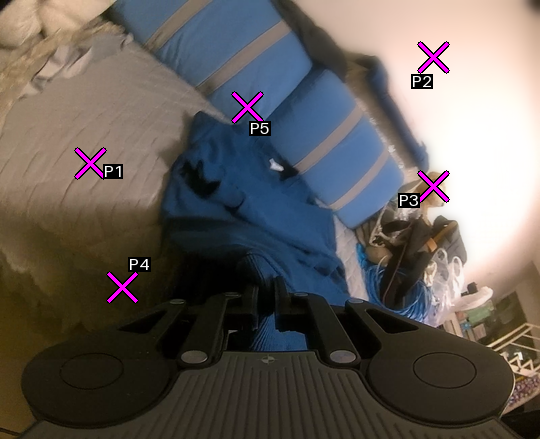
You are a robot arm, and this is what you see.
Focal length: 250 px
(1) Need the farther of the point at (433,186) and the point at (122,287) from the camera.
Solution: The point at (433,186)
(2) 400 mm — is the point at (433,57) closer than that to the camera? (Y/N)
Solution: N
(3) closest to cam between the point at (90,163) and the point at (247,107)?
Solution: The point at (90,163)
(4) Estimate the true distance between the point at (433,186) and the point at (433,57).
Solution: Approx. 675 mm
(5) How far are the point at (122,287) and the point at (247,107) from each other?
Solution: Approx. 564 mm
